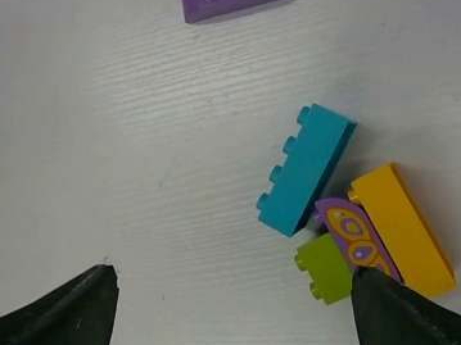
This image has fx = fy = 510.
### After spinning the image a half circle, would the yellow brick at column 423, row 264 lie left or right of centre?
left

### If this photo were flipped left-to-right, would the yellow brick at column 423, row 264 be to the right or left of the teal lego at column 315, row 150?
left

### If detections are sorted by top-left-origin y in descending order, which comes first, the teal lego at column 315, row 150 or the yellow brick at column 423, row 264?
the yellow brick

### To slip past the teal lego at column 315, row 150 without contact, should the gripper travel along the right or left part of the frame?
left

